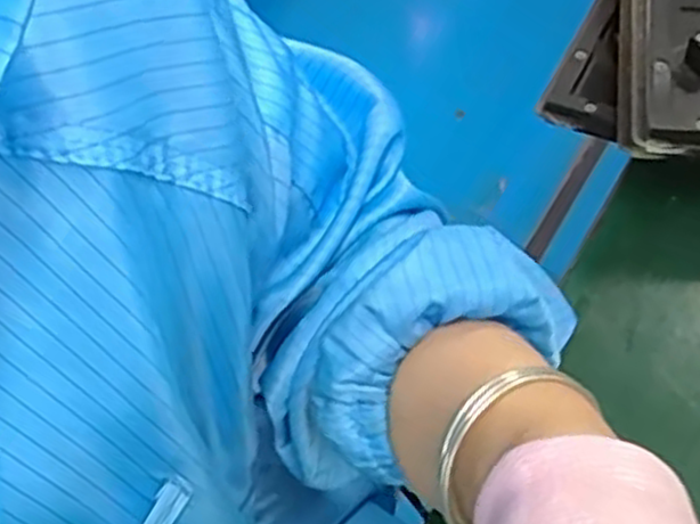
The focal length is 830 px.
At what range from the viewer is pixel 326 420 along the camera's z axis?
285mm

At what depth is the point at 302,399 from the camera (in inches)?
11.89

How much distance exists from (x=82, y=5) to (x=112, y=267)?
2.24 inches

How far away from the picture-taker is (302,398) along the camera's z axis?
0.302 m

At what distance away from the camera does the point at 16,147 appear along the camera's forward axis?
0.602ft

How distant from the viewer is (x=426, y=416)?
255 millimetres

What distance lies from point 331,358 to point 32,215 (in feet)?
0.382

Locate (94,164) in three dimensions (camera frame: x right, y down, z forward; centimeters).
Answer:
(-5.6, -2.0, 19.0)

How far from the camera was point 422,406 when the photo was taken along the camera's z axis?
10.10 inches

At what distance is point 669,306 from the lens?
1.299 ft

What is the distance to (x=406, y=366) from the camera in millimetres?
268

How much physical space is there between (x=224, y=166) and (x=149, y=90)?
0.033 m

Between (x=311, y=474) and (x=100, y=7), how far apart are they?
0.200m

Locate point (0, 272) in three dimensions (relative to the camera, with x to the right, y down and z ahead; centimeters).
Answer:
(-7.7, 0.3, 18.9)

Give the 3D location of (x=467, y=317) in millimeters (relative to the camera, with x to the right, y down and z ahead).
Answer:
(39, 19, 270)

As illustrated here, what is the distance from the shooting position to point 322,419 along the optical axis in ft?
0.935
